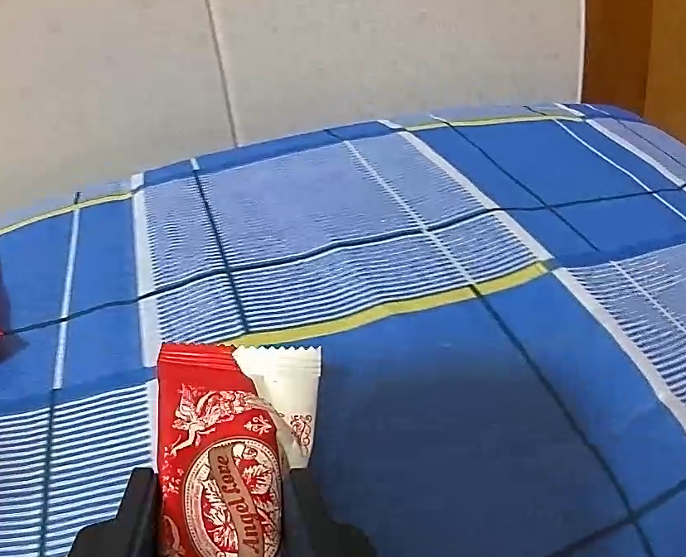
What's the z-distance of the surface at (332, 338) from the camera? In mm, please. Looks like 188 millimeters.
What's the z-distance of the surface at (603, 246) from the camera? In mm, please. Looks like 236 millimeters.
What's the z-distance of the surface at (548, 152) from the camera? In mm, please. Looks like 318 millimeters.
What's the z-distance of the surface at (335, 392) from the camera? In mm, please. Looks like 167 millimeters.
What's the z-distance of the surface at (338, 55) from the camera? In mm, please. Looks like 371 millimeters.
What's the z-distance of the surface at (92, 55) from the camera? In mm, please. Looks like 299 millimeters.
